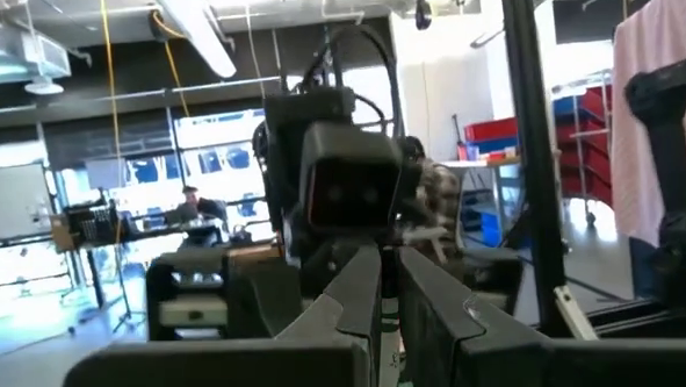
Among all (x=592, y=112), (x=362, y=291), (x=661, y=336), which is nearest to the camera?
(x=362, y=291)

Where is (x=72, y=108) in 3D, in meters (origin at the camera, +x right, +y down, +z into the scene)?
(-2.423, -0.759, 3.427)

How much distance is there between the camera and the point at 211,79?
3.695m

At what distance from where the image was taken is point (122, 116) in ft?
11.547

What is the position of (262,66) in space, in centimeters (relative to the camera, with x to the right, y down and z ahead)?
(-80.0, -126.8, 381.4)

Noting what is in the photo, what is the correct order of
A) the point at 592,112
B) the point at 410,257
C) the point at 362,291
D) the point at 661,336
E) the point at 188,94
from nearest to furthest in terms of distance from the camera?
1. the point at 362,291
2. the point at 410,257
3. the point at 661,336
4. the point at 592,112
5. the point at 188,94

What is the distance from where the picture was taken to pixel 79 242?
10.326 ft

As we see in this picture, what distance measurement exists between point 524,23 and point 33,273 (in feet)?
14.305

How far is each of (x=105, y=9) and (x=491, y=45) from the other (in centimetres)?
362.5

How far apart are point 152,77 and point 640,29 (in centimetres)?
370.5

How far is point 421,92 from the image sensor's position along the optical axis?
378.1 centimetres

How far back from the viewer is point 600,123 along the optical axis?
2.955 meters

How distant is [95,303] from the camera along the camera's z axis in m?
3.848

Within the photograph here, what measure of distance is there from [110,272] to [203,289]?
432.7 cm

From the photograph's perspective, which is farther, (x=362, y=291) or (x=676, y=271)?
(x=676, y=271)

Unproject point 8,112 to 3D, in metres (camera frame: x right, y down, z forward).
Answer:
(-2.901, -0.705, 3.337)

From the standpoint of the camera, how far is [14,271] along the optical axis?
3.448m

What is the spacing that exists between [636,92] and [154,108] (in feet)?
12.439

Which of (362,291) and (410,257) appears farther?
(410,257)

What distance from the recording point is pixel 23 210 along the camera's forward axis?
323.2 centimetres

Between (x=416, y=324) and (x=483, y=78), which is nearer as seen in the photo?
(x=416, y=324)

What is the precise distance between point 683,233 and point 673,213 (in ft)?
0.123

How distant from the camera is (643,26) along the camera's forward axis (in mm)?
1606
